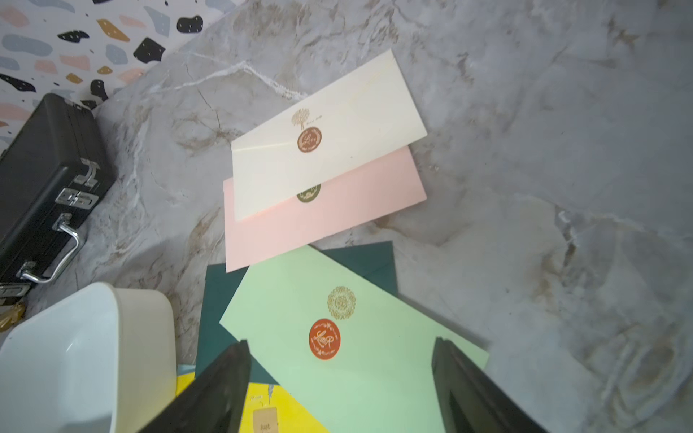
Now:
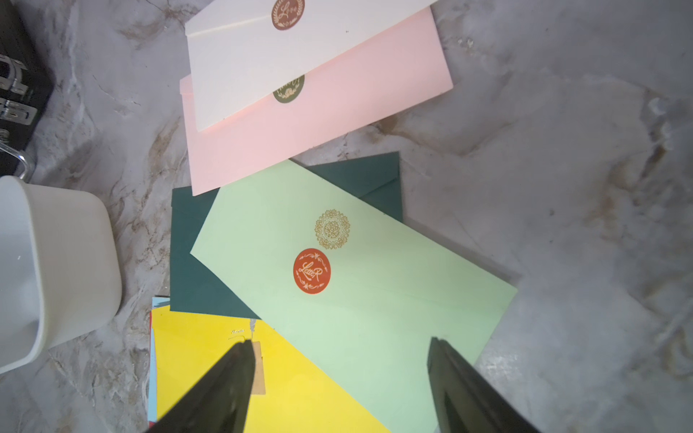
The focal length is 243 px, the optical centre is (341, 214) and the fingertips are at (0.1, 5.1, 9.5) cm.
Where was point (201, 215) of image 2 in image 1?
[232, 289]
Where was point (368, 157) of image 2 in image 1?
[369, 245]
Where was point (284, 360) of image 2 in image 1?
[298, 425]
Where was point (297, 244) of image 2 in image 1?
[313, 314]
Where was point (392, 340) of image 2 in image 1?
[393, 402]
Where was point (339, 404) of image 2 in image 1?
out of view
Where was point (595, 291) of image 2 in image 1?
[548, 355]
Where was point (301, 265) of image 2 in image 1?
[315, 334]
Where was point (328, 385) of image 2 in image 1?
out of view
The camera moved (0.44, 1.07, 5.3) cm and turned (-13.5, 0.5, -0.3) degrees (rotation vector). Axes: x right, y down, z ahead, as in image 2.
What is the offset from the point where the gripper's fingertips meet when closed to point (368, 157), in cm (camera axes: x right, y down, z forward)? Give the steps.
Same point in image 1: (369, 245)
Lens distortion: small, but non-square pixels can throw off triangulation
Estimated depth ≈ 16.8 cm
Right of the camera ≈ 1.9 cm
Down from the camera ≈ -3.7 cm
Offset = (right, down, depth) - fingertips = (1.9, -3.7, 16.8) - (0.1, 5.1, 9.5) = (1.8, -8.8, 7.3) cm
Is that point where the fingertips would close? no
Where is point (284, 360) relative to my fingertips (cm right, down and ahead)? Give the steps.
Same point in image 1: (298, 425)
Lens distortion: small, but non-square pixels can throw off triangulation
Estimated depth ≈ 18.3 cm
Right of the camera ≈ -4.3 cm
Down from the camera ≈ 10.3 cm
Offset = (right, down, depth) - fingertips = (-4.3, 10.3, 18.3) - (0.1, 5.1, 9.5) = (-4.4, 5.2, 8.8) cm
Is that point where the fingertips would close? no
